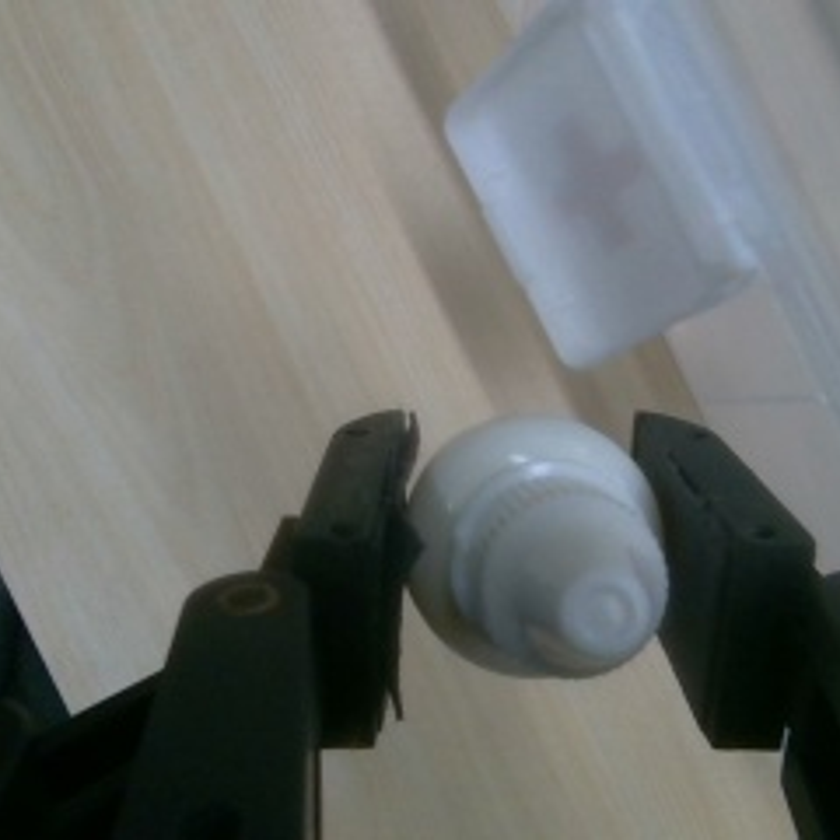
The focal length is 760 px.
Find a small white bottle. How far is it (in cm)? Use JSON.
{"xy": [537, 572], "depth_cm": 7.5}
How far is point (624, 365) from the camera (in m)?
0.232
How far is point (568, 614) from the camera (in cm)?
7.2
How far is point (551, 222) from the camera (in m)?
0.173
